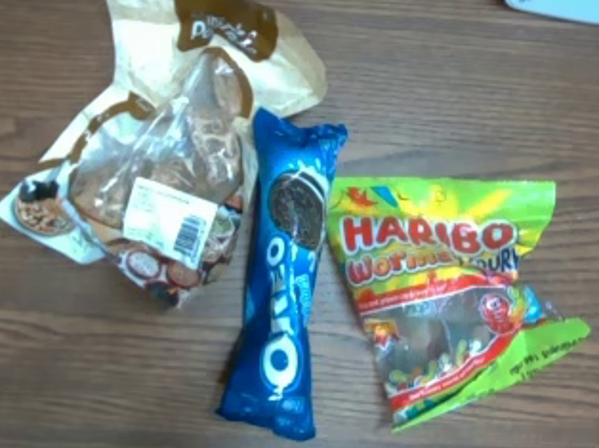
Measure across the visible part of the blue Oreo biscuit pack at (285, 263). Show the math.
True span: about 18.1 cm
Endpoints: (265, 426), (302, 129)
Apparent span = sqrt((302 - 265)^2 + (426 - 129)^2) = 299 px
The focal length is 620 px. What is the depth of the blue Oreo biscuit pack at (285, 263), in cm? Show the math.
Depth = focal length * true span / apparent span = 620 * 18.1 / 299 = 37.5 cm
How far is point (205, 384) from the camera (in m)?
0.396
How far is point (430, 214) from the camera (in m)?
0.398
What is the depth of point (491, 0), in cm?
42.9
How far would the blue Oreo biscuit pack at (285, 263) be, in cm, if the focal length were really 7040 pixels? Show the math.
Depth = focal length * true span / apparent span = 7040 * 18.1 / 299 = 426.2 cm
